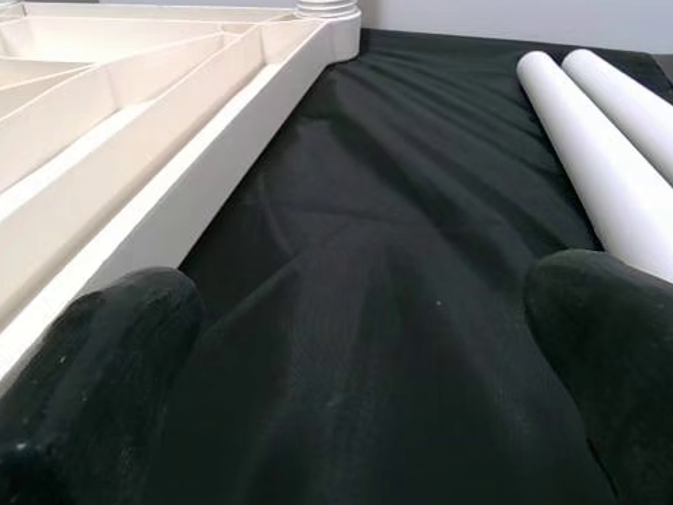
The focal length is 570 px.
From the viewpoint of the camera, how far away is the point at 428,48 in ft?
1.583

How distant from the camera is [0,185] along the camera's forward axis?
0.260 m

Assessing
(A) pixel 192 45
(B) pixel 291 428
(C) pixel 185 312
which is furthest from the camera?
(A) pixel 192 45

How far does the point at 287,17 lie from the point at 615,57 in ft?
0.849

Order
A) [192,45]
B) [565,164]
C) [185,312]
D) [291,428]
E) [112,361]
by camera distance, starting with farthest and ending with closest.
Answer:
[192,45]
[565,164]
[291,428]
[185,312]
[112,361]

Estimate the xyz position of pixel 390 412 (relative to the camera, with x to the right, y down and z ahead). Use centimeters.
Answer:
(1.5, 4.4, 16.4)

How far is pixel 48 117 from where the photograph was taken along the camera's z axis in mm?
286

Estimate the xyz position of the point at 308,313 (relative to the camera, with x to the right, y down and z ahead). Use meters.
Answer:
(-0.010, 0.021, 0.200)

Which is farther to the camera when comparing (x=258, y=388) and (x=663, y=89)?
(x=663, y=89)

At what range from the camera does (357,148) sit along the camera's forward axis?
12.57 inches

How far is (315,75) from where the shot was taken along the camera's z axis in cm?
38.7

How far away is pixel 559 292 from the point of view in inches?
3.60

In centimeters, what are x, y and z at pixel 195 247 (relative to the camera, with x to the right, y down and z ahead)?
(-5.7, -0.2, 23.3)

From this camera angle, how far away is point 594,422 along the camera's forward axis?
0.083m

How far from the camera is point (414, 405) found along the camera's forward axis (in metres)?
0.166

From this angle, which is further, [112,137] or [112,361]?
[112,137]

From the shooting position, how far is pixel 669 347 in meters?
0.070

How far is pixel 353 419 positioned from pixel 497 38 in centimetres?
42.0

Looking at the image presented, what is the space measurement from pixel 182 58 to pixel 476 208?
0.236 metres

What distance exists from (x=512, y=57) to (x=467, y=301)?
1.048 ft

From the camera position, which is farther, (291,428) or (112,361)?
(291,428)

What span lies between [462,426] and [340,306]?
0.061 m

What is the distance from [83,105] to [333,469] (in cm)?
25.6
